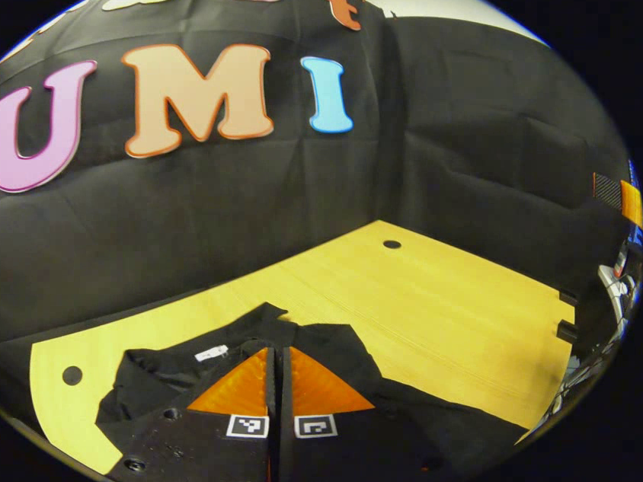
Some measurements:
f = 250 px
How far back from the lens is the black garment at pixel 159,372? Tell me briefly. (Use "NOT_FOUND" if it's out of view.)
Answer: About 237 millimetres from the camera.
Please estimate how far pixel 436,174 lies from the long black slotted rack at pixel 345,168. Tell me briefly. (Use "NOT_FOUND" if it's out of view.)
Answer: NOT_FOUND
